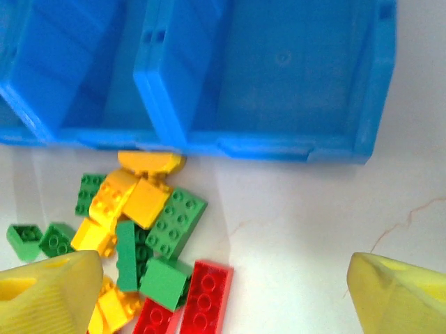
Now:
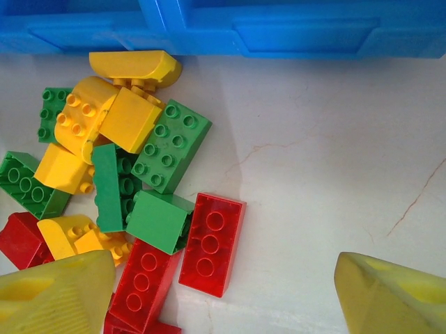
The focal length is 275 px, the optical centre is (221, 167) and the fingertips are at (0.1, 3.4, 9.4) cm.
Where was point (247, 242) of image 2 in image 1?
[235, 301]
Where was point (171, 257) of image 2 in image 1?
[173, 313]
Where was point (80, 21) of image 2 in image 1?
[113, 134]
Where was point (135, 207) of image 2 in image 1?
[147, 271]
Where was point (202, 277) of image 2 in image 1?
[197, 331]
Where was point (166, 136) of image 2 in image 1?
[172, 214]
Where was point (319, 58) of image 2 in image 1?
[282, 161]
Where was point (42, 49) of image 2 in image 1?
[83, 147]
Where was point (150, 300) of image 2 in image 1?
out of view
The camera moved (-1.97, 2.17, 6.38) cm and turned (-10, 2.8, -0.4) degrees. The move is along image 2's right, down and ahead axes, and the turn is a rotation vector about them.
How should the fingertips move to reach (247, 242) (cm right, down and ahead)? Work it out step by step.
In image 1: (235, 301)
Lens distortion: small
With the camera's turn undone = (235, 301) rotated by (10, -2.8, 0.4) degrees = (220, 246)
Disparity in x = 220 - 247 = -27 px
Pixels from centre = 220 - 221 = -1 px
Depth = (focal length · move right - pixels from centre · move ahead) / disparity = (275 · (-1.97) - (-1) · 6.38) / (-27) = (-541.75 - (-6.38)) / (-27) = -535.37 / (-27) = 19.8 cm
Right of the camera = (x - centre x) · depth / focal length = (247 - 221) · 19.8 / 275 = 1.9 cm
Down from the camera = (y - centre y) · depth / focal length = (242 - 167) · 19.8 / 275 = 5.4 cm
Offset = (right, down, depth) - fingertips = (1.9, 5.4, 19.8) - (0.1, 3.4, 9.4) = (1.8, 2.0, 10.4) cm
Between the fingers? no
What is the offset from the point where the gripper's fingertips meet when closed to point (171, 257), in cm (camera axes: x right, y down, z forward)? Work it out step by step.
In image 1: (173, 313)
Lens distortion: small
With the camera's turn undone = (173, 313) rotated by (10, -2.8, 0.4) degrees = (162, 257)
Disparity in x = 162 - 171 = -9 px, too small to triangulate
Depth ≈ 19.0 cm
Right of the camera = (x - centre x) · depth / focal length = (171 - 221) · 19.0 / 275 = -3.5 cm
Down from the camera = (y - centre y) · depth / focal length = (257 - 167) · 19.0 / 275 = 6.2 cm
Offset = (right, down, depth) - fingertips = (-3.5, 6.2, 19.0) - (0.1, 3.4, 9.4) = (-3.6, 2.8, 9.6) cm
Between the fingers? no
